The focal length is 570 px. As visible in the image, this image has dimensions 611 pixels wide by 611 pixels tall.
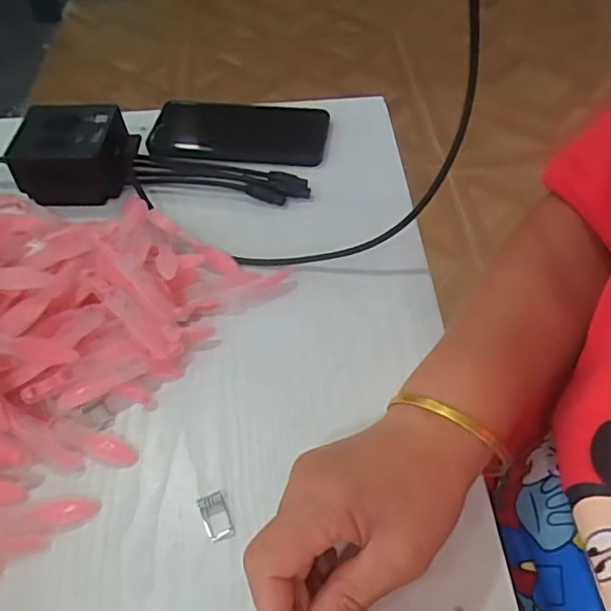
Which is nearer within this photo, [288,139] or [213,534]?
[213,534]

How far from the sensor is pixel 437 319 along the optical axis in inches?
15.11

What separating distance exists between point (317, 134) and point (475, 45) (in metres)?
0.203

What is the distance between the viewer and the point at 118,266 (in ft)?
1.227

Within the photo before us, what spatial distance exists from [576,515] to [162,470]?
0.214 m

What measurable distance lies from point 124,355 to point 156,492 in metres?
0.086

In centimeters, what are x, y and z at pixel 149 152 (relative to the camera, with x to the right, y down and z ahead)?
(-13.5, -13.2, 49.3)

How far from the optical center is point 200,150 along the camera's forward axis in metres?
0.501

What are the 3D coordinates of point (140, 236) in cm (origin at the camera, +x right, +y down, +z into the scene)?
(-11.8, -4.9, 40.5)

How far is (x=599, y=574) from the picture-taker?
23.9 centimetres

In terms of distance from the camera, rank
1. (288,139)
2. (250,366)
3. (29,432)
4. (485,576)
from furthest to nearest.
(288,139) → (250,366) → (29,432) → (485,576)

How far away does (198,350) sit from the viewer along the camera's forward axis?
0.373 metres

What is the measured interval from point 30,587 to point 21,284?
0.541ft

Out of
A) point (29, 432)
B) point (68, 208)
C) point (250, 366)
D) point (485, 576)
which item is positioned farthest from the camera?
point (68, 208)

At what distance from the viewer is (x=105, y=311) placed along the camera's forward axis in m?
0.361

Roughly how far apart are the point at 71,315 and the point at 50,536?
128mm

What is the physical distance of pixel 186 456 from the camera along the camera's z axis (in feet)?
1.072

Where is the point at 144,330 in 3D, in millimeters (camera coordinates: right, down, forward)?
(-101, 16, 356)

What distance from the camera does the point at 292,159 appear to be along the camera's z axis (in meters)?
0.494

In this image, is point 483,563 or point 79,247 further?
point 79,247

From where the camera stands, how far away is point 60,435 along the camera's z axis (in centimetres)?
33.1

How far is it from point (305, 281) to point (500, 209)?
1.378m

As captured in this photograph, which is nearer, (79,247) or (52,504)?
(52,504)
